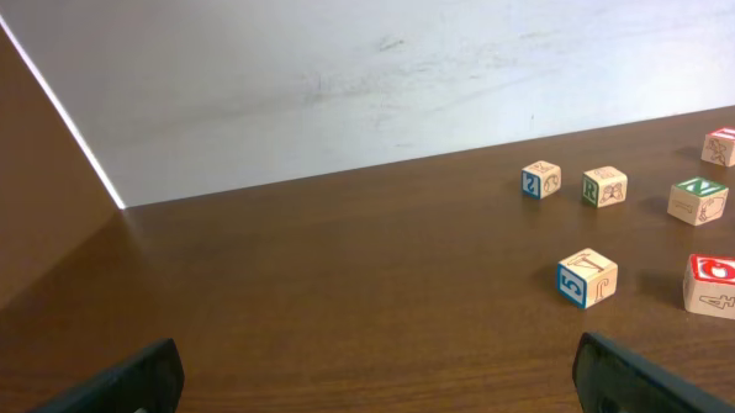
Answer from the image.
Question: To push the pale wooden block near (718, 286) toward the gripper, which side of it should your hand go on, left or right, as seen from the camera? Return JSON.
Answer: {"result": "right"}

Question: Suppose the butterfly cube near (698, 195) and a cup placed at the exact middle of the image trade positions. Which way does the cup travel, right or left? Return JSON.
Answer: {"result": "right"}

